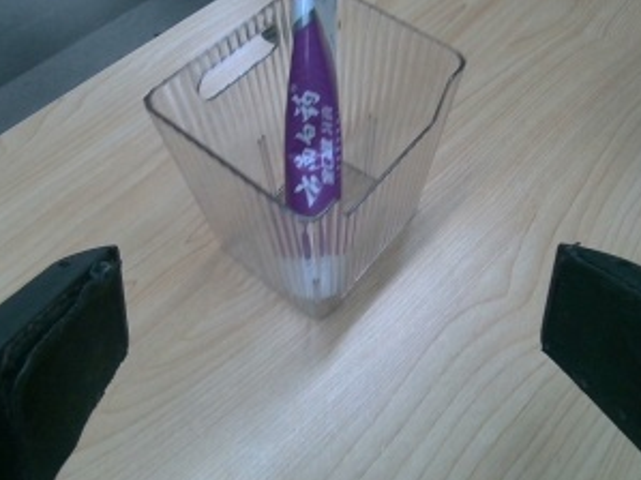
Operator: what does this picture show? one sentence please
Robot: a purple tube with white lettering standing in a see-through plastic bin on a wooden surface, with two dark gripper fingers on either side.
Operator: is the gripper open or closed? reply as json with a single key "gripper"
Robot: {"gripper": "open"}
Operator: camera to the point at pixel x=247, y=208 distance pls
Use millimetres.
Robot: 193 mm
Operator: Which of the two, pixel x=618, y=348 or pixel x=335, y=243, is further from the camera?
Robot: pixel x=335, y=243
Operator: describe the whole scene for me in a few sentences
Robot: a clear, ribbed plastic container with a cutout handle sits on a light wood-grain surface. a purple tube with white chinese writing stands upright inside it. dark gripper fingers show at the left and right edges, and there's a dark grey area in the top left corner.
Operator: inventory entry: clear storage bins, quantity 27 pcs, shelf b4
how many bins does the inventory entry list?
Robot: 27 pcs
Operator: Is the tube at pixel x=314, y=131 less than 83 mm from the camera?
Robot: no
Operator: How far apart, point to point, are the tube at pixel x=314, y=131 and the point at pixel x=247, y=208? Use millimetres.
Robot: 46 mm
